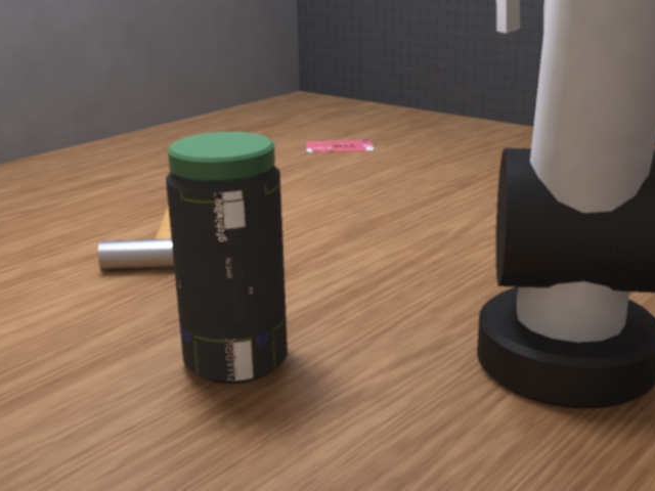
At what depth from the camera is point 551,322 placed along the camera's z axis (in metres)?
0.512

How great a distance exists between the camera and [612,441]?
0.473 m

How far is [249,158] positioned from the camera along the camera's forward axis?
18.99 inches

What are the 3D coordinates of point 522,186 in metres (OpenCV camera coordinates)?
(0.113, -0.034, 0.481)

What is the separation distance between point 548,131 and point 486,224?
0.344 metres

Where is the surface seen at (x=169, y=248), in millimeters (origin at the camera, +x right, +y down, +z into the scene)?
(-136, 2, 699)

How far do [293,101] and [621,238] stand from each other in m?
0.935

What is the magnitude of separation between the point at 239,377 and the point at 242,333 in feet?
0.105

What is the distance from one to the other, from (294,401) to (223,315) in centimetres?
7.0

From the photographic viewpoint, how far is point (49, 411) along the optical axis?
50.8 centimetres

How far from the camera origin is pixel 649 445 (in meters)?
0.469

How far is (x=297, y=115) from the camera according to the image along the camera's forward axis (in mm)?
1258

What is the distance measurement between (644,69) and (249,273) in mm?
249

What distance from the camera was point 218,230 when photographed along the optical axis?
1.605 ft

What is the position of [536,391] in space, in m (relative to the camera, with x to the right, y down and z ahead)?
(0.128, 0.089, 0.505)

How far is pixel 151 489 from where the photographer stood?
1.435ft

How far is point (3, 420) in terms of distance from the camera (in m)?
0.499

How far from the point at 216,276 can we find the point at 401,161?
1.801ft
